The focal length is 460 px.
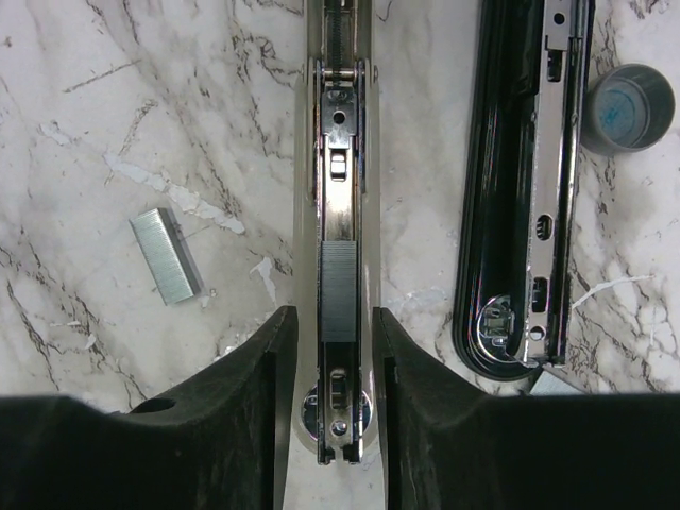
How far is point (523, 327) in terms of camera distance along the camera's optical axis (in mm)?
160

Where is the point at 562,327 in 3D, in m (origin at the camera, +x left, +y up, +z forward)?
(-0.078, -0.026, 0.159)

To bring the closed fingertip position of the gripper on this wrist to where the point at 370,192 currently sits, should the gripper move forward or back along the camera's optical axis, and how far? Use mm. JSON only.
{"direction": "forward", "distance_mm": 21}

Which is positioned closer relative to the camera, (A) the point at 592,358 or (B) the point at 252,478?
(B) the point at 252,478

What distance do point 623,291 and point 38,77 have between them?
0.250 m

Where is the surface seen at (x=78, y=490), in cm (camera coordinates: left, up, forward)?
(2.1, -1.8, 3.6)

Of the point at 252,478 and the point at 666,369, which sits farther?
the point at 666,369

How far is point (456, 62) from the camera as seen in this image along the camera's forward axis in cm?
18.1

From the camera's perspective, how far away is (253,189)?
0.605 ft

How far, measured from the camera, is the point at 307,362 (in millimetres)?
169

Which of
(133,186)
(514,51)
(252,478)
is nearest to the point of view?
(252,478)

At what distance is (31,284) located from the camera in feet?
0.612

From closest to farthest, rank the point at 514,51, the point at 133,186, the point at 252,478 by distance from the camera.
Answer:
the point at 252,478 < the point at 514,51 < the point at 133,186

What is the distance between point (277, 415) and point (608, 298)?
6.11 inches

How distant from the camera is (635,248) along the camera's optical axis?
188 millimetres

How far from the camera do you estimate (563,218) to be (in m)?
0.159

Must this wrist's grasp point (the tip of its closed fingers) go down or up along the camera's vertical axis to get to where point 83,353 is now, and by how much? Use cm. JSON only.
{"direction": "down", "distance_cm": 2.0}

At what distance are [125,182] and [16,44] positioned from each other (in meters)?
0.066

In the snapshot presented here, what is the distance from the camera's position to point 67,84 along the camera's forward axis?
0.180 meters

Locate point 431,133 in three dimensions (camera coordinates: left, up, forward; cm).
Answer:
(-3.7, 4.9, 18.3)

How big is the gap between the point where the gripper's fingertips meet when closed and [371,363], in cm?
2.9

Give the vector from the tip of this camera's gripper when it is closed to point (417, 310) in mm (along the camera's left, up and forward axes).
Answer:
(-33, -3, 40)

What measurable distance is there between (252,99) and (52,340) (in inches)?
4.97

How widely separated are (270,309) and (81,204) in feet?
0.280

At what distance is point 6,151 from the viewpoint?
182mm

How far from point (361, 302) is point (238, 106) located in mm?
90

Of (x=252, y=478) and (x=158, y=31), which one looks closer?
(x=252, y=478)
